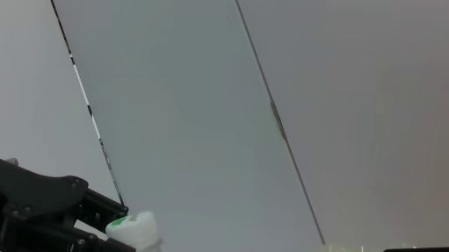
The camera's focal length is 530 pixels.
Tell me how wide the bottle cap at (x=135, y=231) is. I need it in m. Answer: approx. 0.027 metres
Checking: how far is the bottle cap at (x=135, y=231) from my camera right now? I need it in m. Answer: approx. 0.322 metres
